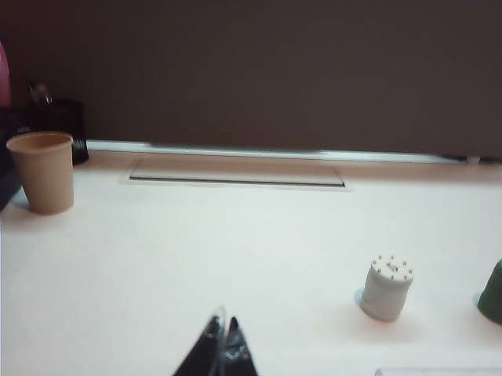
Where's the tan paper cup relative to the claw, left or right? Left
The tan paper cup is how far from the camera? About 45.2 cm
